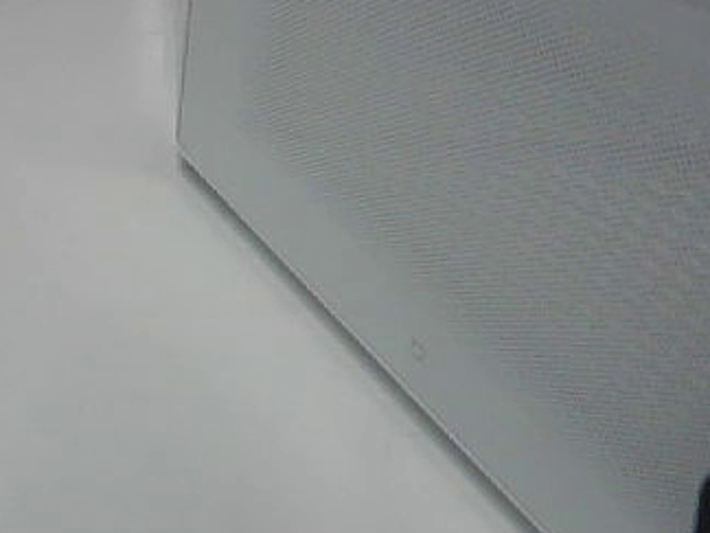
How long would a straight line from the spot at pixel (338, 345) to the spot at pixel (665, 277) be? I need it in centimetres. about 16.1 centimetres
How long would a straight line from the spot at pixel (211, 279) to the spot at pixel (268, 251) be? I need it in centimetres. about 3.0 centimetres
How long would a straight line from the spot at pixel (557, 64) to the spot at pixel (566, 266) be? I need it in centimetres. about 5.9 centimetres
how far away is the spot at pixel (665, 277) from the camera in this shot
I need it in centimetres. about 28.8 centimetres
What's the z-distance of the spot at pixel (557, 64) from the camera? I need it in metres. about 0.289 metres
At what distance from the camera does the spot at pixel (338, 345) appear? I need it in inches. about 16.6 inches
